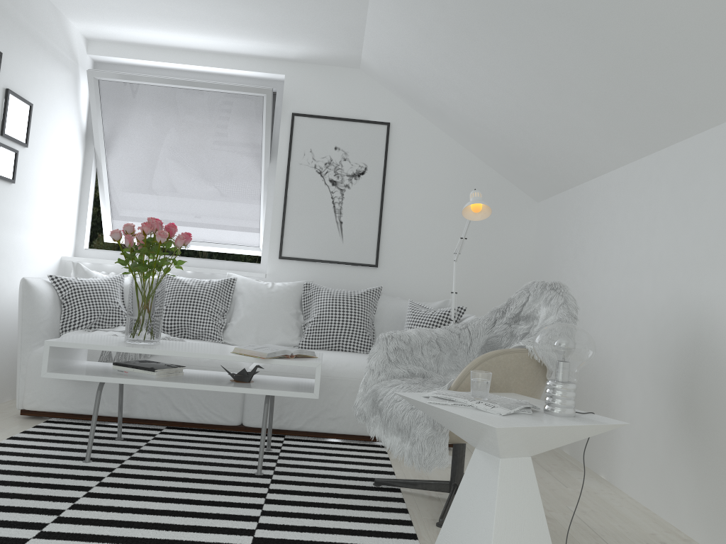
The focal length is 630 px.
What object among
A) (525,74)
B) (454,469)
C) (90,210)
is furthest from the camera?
(90,210)

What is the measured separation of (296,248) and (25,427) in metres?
2.06

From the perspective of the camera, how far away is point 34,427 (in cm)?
324

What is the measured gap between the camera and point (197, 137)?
465 centimetres

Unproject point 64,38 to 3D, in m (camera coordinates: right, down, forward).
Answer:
(-1.97, -1.54, 4.15)

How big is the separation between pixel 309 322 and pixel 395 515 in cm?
177

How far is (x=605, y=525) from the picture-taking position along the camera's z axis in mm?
2492

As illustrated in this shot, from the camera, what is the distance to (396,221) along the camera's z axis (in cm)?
461

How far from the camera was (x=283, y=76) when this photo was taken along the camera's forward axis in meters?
4.64

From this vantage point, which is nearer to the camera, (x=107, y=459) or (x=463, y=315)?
(x=107, y=459)

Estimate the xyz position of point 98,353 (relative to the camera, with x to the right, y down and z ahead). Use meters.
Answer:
(-1.43, 0.44, 3.39)

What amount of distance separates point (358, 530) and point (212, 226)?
3.28m

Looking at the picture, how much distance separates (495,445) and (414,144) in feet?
10.4

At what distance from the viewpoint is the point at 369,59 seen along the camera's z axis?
4.33m

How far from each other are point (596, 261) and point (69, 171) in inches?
140

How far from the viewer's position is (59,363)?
112 inches

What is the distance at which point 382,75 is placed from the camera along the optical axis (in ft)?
14.6

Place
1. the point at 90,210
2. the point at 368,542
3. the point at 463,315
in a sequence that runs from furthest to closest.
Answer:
the point at 90,210 → the point at 463,315 → the point at 368,542

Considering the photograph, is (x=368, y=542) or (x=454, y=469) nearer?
(x=368, y=542)

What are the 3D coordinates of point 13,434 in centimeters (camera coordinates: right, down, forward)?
(-171, 80, 308)

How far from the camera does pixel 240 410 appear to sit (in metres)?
3.47

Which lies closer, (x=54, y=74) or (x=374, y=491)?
(x=374, y=491)

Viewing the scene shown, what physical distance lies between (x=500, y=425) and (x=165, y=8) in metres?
3.40
